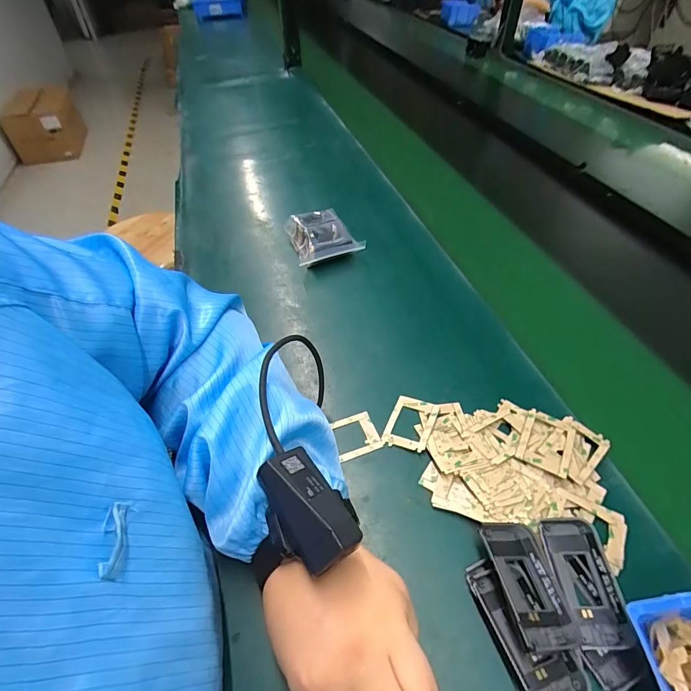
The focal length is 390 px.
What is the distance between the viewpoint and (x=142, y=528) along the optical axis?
20.5 cm

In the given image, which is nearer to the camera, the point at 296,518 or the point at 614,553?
the point at 296,518

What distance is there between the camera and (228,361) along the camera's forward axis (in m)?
0.299

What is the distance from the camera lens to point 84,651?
168mm

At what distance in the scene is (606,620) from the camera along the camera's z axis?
0.250m

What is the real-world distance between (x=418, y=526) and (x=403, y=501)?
0.072 feet

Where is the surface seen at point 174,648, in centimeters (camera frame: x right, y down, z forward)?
(-8.4, 14.8, 19.2)

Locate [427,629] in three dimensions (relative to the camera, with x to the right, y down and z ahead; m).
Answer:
(0.055, 0.189, 0.261)

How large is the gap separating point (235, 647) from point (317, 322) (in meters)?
0.308

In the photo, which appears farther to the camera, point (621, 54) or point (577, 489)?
point (621, 54)

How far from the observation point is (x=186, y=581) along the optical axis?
21.2 centimetres

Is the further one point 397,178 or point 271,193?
point 397,178

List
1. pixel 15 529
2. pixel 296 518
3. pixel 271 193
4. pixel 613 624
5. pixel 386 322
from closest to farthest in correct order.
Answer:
pixel 15 529 < pixel 296 518 < pixel 613 624 < pixel 386 322 < pixel 271 193

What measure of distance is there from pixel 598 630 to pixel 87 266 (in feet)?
1.318

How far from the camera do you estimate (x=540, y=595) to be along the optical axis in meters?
0.252

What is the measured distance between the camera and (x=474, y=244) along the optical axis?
595 millimetres

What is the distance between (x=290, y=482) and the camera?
231 mm

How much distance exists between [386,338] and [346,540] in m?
0.252

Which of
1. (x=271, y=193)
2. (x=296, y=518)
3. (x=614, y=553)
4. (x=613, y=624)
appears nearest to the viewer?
(x=296, y=518)

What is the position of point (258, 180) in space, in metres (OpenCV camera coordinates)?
(-0.161, -0.306, 0.727)

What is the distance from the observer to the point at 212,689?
0.668 feet

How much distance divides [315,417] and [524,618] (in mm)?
182

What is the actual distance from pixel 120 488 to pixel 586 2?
67.88 inches
